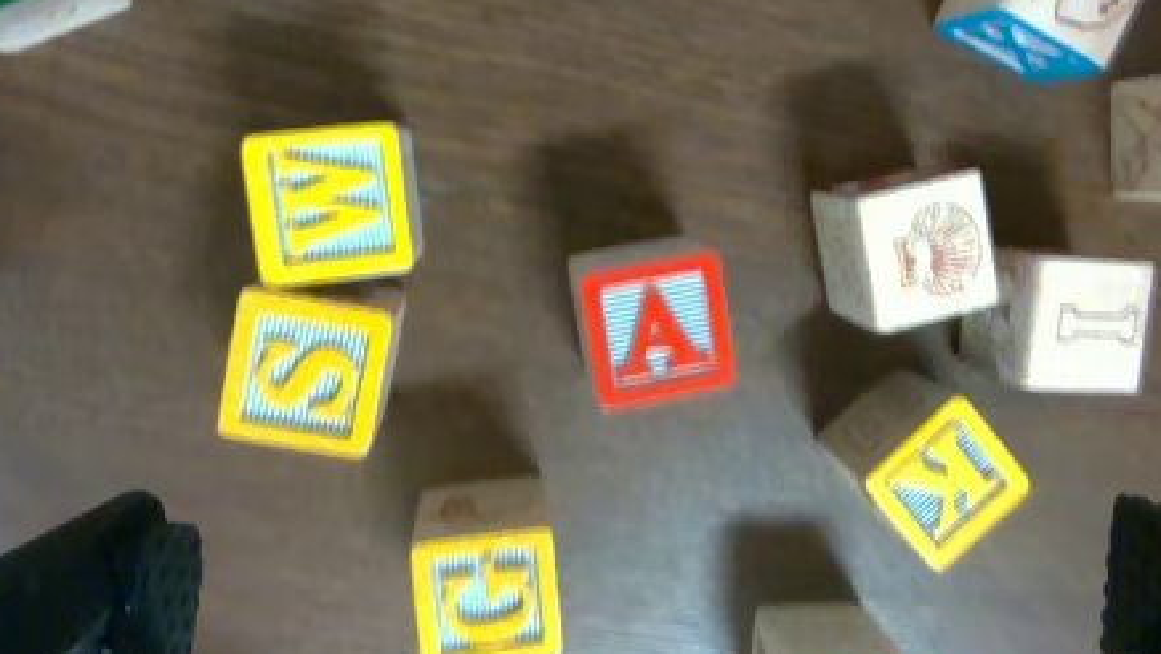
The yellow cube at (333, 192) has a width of 3.2cm.
